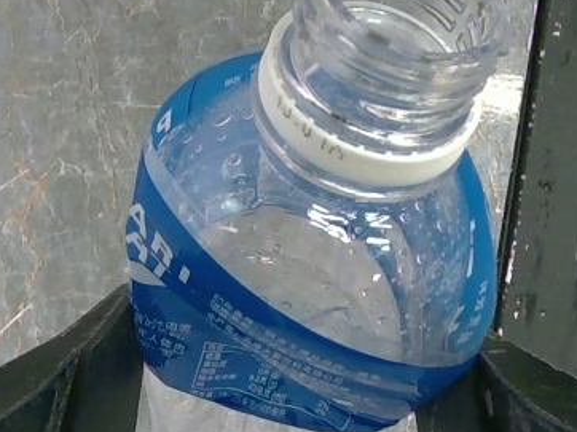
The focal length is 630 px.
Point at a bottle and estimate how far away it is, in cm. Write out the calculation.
Location: (313, 247)
Opposite edges: (126, 235), (491, 241)
Size in pixels = √((491 − 126)² + (241 − 235)²) = 365 px
Actual size ≈ 6.4 cm
Distance from the camera = focal length × actual size / size in pixels = 630 × 6.4 / 365 = 11.0 cm
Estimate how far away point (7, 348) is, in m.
0.41
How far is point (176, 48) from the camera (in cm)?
40.1
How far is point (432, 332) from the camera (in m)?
0.10
